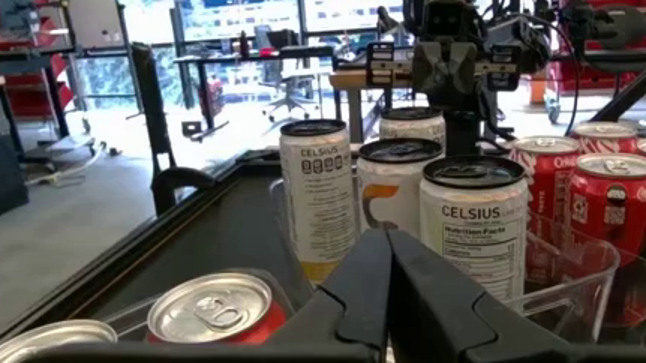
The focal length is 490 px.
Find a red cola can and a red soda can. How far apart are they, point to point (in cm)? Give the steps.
Red cola can: pixel (544, 155), depth ≈ 40.4 cm
Red soda can: pixel (219, 308), depth ≈ 24.3 cm
Offset in the image plane ≈ 24.4 cm
Depth offset = 40.4 - 24.3 = 16.1 cm
Distance = sqrt(offset in the image plane^2 + depth offset^2) = sqrt(24.4^2 + 16.1^2) = 29.2 cm
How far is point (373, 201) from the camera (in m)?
0.338
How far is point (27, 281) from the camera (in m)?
2.275
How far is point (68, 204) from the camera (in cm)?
320.4
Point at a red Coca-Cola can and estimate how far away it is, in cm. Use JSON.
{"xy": [615, 197], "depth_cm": 35.2}
